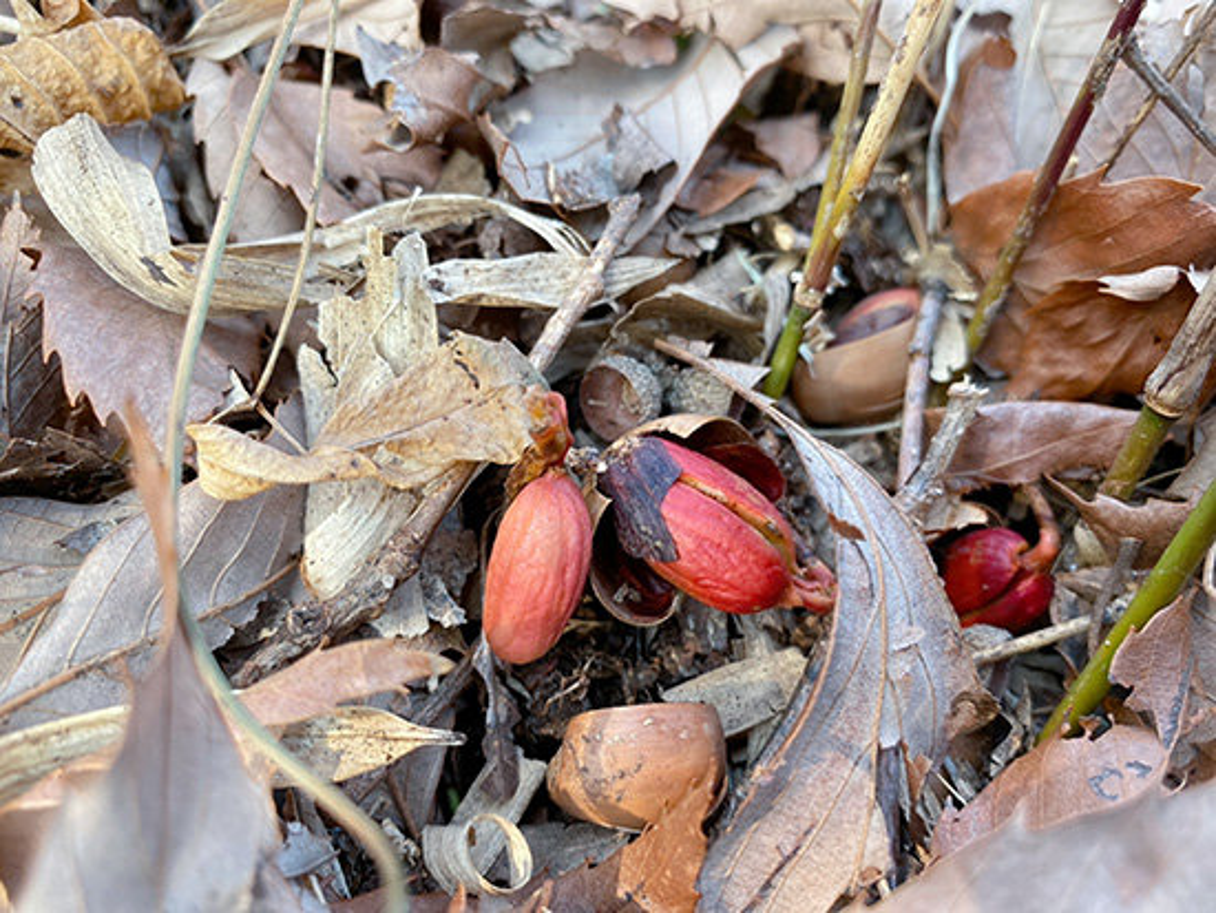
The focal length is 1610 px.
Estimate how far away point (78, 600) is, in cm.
14.7
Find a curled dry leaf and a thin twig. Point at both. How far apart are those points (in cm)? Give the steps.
Curled dry leaf: pixel (850, 710), depth ≈ 14.6 cm
Thin twig: pixel (438, 498), depth ≈ 15.2 cm
Gap across the image ≈ 4.2 cm
Depth gap = 15.2 − 14.6 = 0.6 cm
Straight-line distance = √(gap across the image² + depth gap²) = √(4.2² + 0.6²) = 4.2 cm
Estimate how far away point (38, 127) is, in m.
0.166
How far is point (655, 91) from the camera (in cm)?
18.5
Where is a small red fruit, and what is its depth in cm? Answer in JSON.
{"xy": [710, 531], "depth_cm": 14.8}
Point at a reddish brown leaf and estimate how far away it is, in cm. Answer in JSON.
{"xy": [1057, 785], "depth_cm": 14.1}
